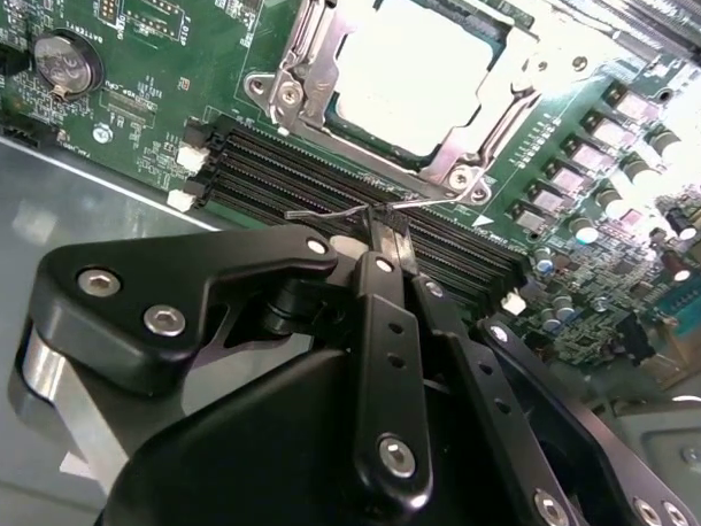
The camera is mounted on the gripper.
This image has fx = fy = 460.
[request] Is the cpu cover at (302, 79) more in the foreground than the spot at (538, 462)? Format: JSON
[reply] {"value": false}
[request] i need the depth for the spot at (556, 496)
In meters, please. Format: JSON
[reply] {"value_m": 0.070}
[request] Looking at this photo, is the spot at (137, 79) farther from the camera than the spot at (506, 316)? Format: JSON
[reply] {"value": false}
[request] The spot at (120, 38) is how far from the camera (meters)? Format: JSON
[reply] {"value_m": 0.158}
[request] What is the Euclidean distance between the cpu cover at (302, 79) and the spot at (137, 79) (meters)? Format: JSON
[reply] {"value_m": 0.064}
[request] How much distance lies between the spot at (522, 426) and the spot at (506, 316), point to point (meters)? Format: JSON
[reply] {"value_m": 0.120}
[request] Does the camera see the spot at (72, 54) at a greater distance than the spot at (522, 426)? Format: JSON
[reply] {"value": true}
